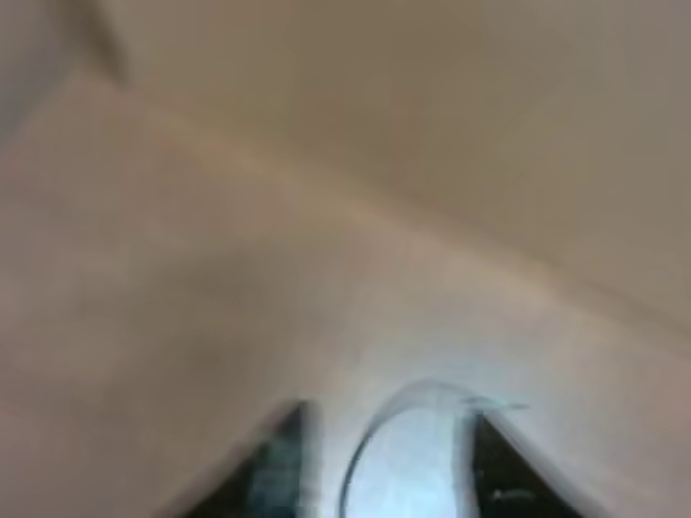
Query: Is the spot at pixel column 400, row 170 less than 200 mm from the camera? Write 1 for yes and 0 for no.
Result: 0
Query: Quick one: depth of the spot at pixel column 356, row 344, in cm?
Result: 38.9 cm.
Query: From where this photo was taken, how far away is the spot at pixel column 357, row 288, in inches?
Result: 16.0 in.
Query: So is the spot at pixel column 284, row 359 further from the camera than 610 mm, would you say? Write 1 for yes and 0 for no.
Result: 0
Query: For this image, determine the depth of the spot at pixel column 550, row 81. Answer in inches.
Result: 10.0 in.
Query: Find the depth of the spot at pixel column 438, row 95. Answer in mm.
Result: 303 mm.
